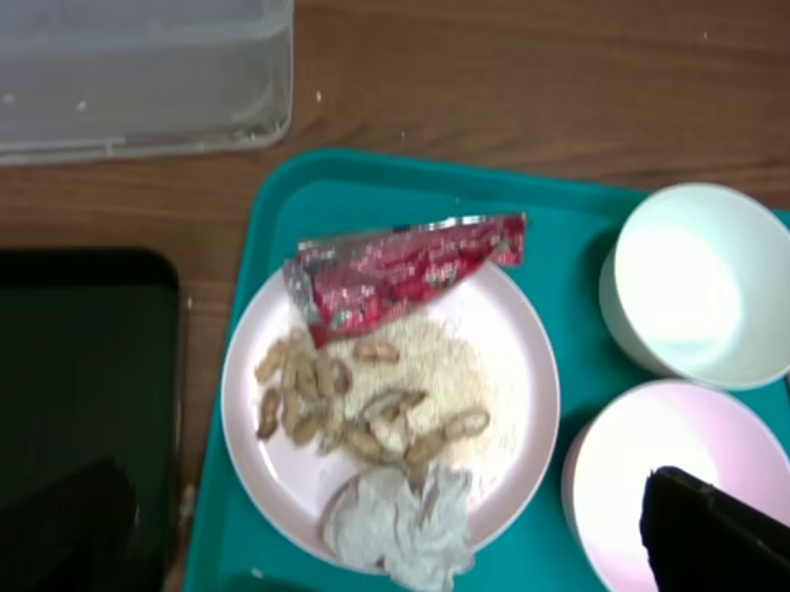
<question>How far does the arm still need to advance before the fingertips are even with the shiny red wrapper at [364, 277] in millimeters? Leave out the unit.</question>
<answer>180</answer>
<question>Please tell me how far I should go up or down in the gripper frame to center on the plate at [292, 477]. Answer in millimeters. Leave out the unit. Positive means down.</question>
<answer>143</answer>
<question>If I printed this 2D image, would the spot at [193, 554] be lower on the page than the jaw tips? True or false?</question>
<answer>True.</answer>
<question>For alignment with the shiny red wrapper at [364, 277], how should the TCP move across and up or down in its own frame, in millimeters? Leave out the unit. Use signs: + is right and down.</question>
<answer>(-13, 39)</answer>
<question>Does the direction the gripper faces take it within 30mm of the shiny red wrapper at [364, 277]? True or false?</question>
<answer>False.</answer>
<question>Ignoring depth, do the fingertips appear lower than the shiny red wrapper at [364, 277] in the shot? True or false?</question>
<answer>True.</answer>
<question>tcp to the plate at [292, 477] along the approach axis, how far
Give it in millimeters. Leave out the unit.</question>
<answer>146</answer>
